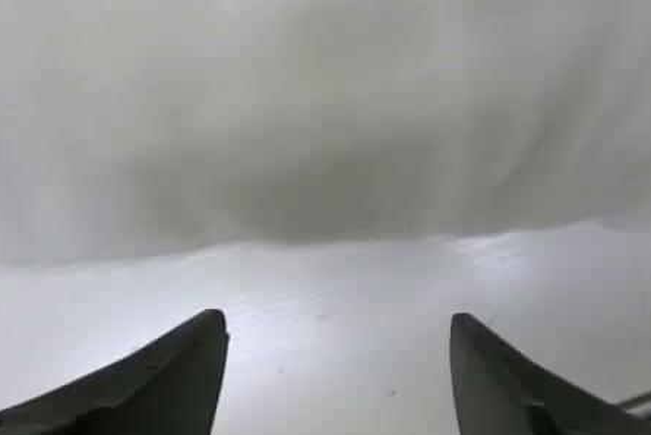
[request] From this vantage point, how far off is the pillow near (x=316, y=81)? Roughly is fine. Write numbers in words.
[reply] twenty-six centimetres
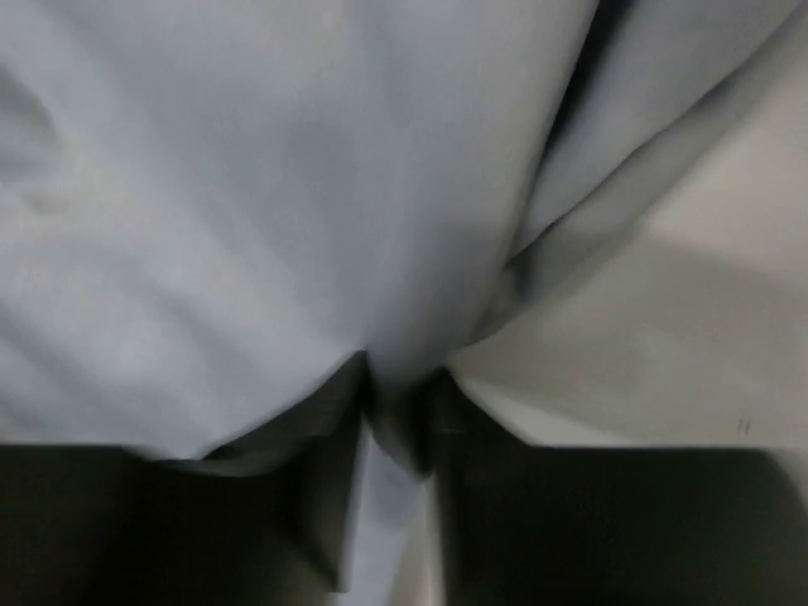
[request] From this vantage point, how far off is the pillowcase near (x=253, y=190)? Roughly is fine. Write numbers in words.
[reply] fifteen centimetres
